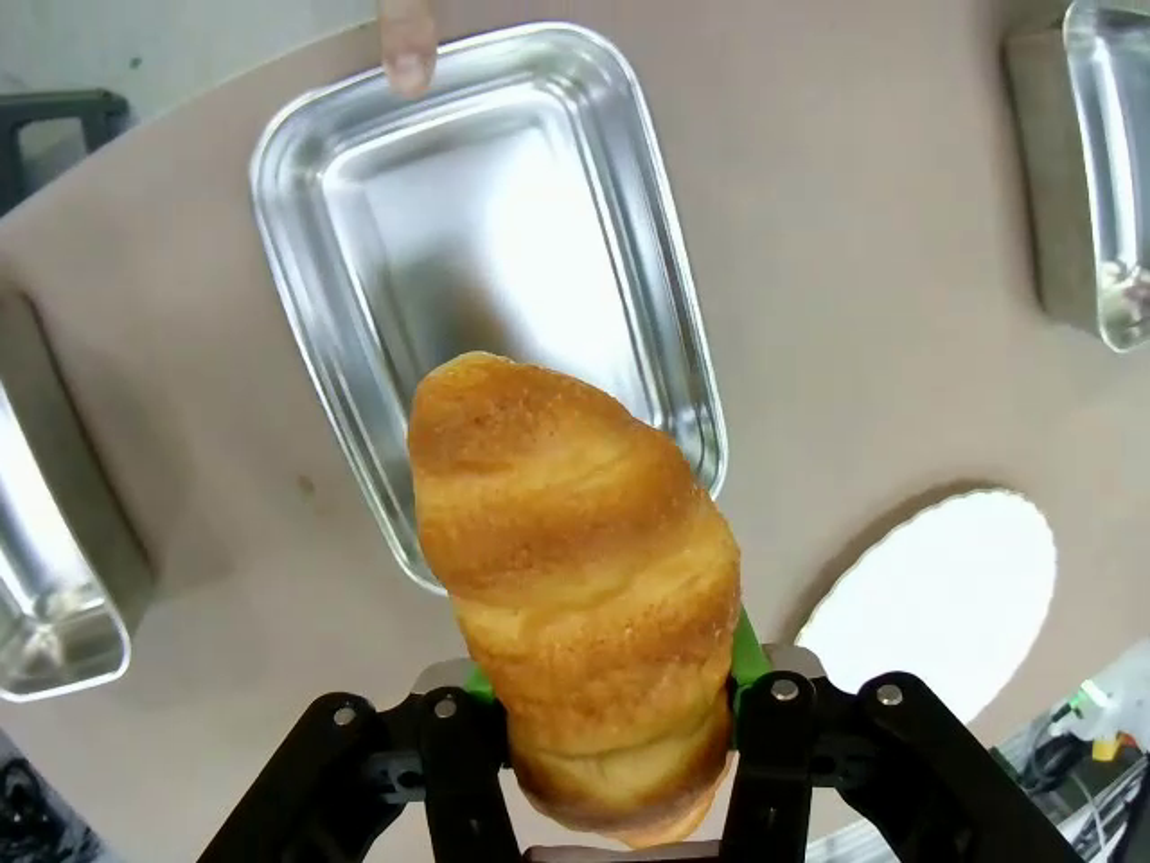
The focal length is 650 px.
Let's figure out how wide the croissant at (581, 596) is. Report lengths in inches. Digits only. 2.0
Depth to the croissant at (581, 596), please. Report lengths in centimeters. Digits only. 10.0
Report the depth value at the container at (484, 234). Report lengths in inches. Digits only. 9.6
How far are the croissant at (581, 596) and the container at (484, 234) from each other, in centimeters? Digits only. 18.2
